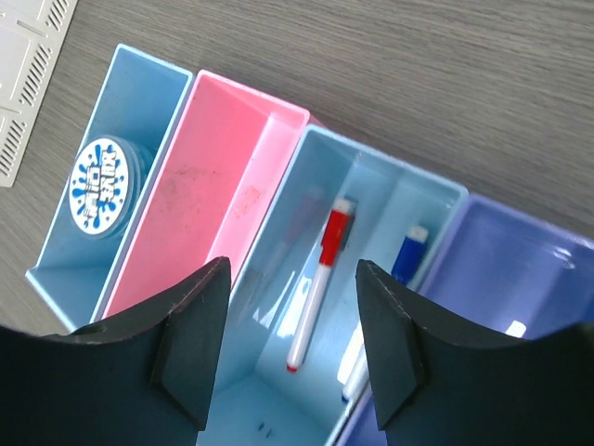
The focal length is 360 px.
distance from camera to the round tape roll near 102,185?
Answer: 21.7cm
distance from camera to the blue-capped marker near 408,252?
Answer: 19.6cm
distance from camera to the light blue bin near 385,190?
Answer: 21.4cm
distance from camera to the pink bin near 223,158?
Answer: 23.6cm
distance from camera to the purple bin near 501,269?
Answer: 18.7cm
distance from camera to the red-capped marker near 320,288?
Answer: 22.2cm
